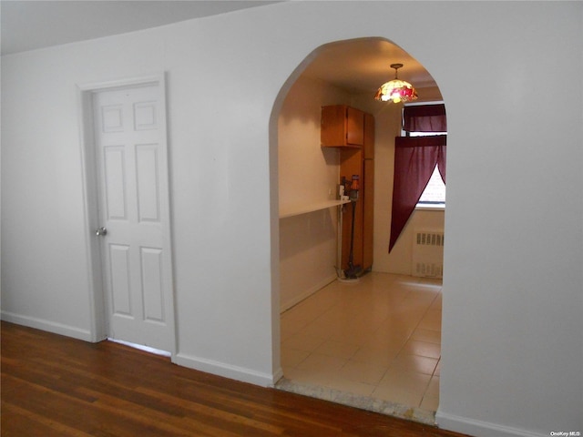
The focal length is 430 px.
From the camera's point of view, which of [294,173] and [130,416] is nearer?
[130,416]

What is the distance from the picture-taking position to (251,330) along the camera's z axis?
2922mm

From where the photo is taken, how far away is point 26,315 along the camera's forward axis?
158 inches

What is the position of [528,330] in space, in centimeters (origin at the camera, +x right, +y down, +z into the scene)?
(121, 57, 219)

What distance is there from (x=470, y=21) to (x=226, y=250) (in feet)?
6.49

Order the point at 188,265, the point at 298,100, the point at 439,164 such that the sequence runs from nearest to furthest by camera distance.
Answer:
the point at 188,265
the point at 298,100
the point at 439,164

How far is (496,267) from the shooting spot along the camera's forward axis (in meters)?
2.24

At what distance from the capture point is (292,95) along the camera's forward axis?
4.39 m

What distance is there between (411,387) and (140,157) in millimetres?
2542

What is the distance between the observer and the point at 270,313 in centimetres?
285

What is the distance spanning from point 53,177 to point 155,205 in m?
1.09

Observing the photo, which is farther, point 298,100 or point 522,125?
point 298,100

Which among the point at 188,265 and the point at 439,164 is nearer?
the point at 188,265

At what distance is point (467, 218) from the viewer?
228 centimetres

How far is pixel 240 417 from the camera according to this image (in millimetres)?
2520

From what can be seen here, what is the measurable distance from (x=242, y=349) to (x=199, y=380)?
374 mm

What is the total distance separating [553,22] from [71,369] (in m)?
3.67

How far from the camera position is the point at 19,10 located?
2641 mm

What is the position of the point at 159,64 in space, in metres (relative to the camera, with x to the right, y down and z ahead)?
(-0.93, -1.09, 3.02)

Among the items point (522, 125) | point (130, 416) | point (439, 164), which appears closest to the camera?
point (522, 125)

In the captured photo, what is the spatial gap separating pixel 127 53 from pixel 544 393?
340 cm

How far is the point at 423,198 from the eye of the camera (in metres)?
5.74

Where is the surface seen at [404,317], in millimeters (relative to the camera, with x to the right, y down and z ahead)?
(1082, 951, 4125)
